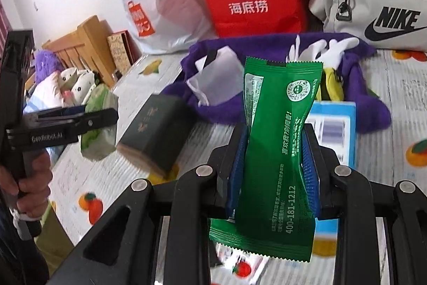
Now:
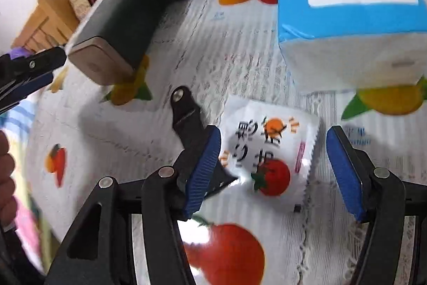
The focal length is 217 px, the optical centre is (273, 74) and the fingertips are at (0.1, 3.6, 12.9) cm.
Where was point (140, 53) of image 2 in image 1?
[172, 160]
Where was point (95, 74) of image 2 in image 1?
[135, 164]
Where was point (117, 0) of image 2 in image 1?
[157, 121]
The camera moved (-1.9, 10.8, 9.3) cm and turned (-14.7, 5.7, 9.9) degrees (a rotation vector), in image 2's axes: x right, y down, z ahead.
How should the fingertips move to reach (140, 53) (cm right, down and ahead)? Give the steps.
Match in image 1: (172, 160)
Lens distortion: too large to triangulate
Estimated depth ≈ 20.2 cm
Right of the camera ≈ -14.4 cm
Down from the camera ≈ -2.3 cm
From the fingertips = (right, down, depth) - fingertips = (-14.4, -2.3, 20.2) - (0.1, 3.6, 12.9) = (-14.5, -5.9, 7.3) cm
If I closed now, would that point be between the fingertips? no
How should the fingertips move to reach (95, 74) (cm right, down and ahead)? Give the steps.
Match in image 1: (135, 164)
Lens distortion: too large to triangulate
Estimated depth ≈ 18.3 cm
Right of the camera ≈ -20.2 cm
Down from the camera ≈ -0.1 cm
From the fingertips = (right, down, depth) - fingertips = (-20.2, -0.1, 18.3) - (0.1, 3.6, 12.9) = (-20.3, -3.7, 5.4) cm
If I closed now, would that point be between the fingertips? no
